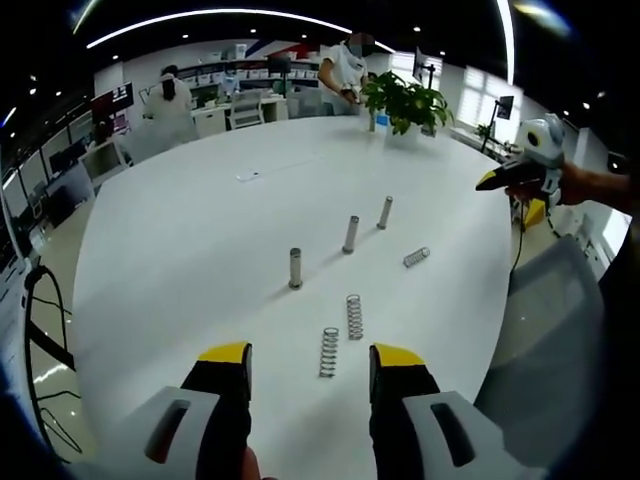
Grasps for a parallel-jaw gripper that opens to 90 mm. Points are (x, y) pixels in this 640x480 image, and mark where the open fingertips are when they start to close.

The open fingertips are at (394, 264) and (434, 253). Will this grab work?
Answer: Yes

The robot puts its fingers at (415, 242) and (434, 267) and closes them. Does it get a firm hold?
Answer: Yes

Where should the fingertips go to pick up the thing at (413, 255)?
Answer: [[397, 267], [431, 250]]

